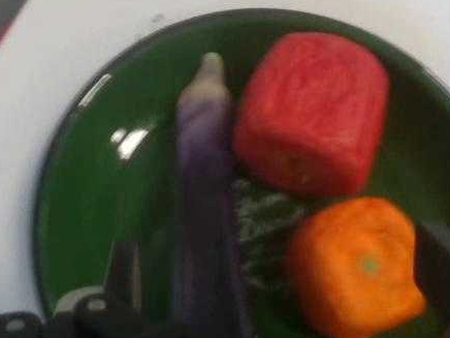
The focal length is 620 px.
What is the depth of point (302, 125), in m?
0.269
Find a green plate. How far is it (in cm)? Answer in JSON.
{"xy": [106, 191], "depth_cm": 31.9}
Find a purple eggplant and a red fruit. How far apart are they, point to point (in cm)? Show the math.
Purple eggplant: pixel (210, 289), depth ≈ 26.7 cm
Red fruit: pixel (313, 109), depth ≈ 27.2 cm
Gap across the image ≈ 9.0 cm
Depth gap = 27.2 - 26.7 = 0.5 cm
Straight-line distance = √(gap across the image² + depth gap²) = √(9.0² + 0.5²) = 9.0 cm
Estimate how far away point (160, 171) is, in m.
0.326
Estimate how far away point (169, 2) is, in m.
0.362
